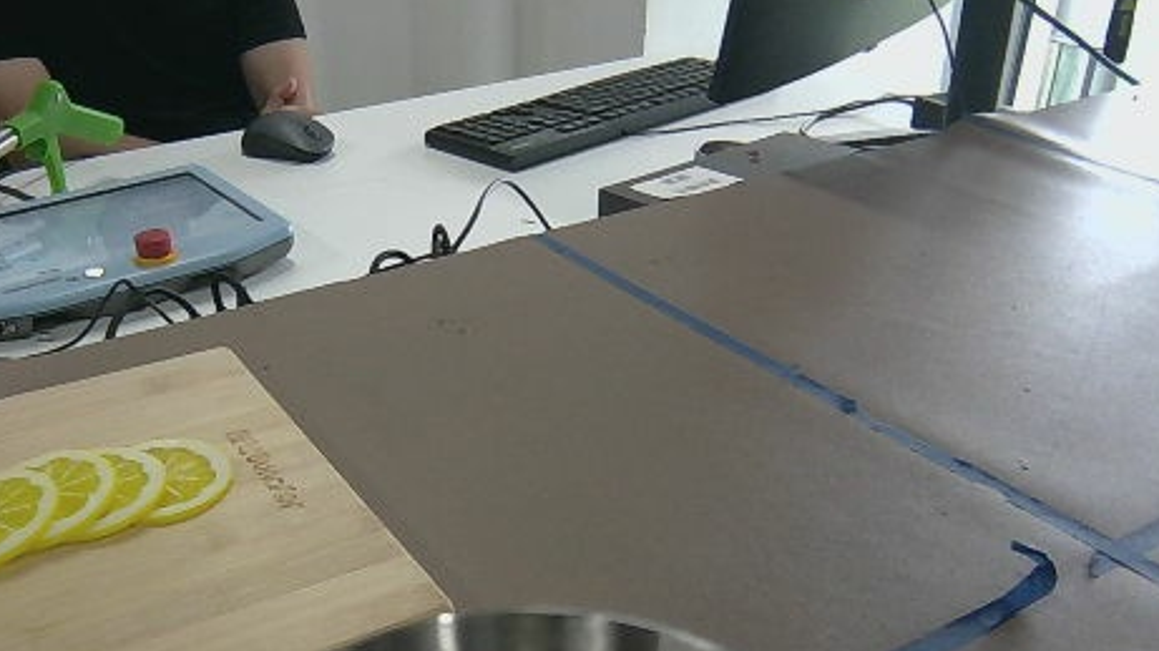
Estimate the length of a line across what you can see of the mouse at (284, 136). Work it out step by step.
Actual span ~ 9.6 cm
Endpoints: (242, 136), (333, 136)
Span in pixels = 333 - 242 = 91 px
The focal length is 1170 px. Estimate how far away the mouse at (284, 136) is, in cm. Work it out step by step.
Distance = focal length * actual span / span in pixels = 1170 * 9.6 / 91 = 123.4 cm
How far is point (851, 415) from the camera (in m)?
0.532
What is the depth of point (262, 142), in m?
1.235
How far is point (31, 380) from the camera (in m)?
0.574
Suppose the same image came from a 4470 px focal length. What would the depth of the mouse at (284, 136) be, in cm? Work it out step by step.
Distance = focal length * actual span / span in pixels = 4470 * 9.6 / 91 = 471.6 cm
